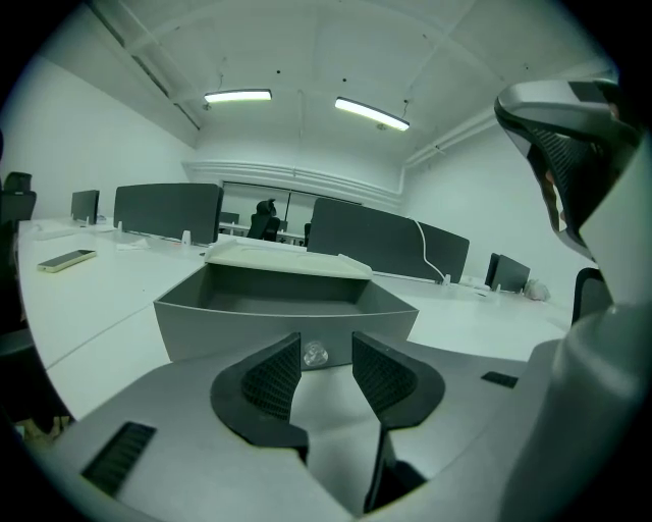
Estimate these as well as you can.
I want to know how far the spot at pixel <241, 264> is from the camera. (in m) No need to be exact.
0.17m
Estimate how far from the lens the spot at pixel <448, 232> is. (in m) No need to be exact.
0.59m
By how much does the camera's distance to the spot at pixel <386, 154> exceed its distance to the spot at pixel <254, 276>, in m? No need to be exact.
2.85m
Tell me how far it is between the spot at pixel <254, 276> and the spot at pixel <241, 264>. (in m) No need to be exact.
0.04m
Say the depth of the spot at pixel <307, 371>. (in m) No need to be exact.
0.13m
